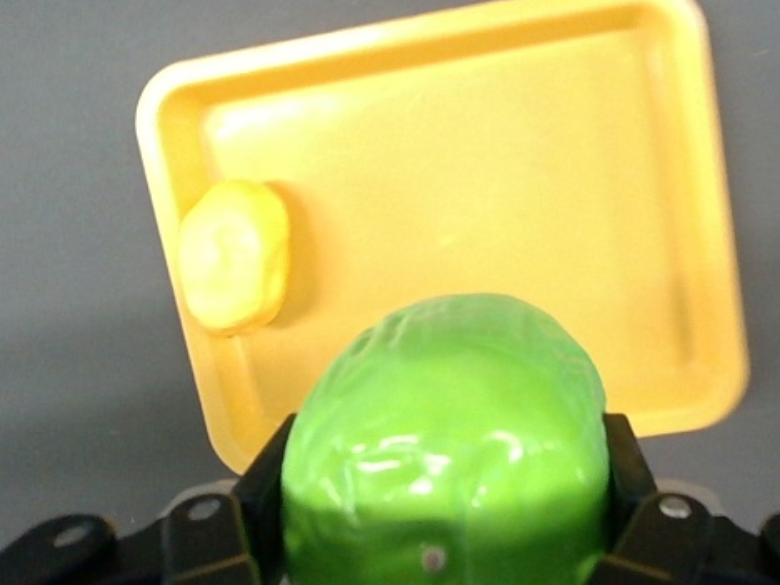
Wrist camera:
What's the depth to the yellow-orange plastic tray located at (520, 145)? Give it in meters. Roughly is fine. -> roughly 0.39m
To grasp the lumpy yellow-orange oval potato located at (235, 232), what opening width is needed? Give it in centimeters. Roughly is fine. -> roughly 6cm
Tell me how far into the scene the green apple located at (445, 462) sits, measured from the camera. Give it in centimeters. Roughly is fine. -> roughly 12cm
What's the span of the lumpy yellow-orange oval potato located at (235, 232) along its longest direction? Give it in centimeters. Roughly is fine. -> roughly 8cm
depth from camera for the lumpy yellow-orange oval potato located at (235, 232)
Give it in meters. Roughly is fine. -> roughly 0.34m
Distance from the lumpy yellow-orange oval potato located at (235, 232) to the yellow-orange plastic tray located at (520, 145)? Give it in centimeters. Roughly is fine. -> roughly 17cm
